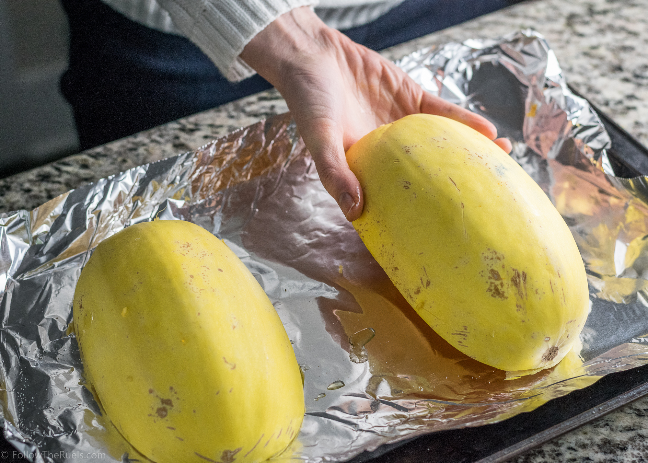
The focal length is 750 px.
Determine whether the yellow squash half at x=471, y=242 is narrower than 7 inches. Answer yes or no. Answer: yes
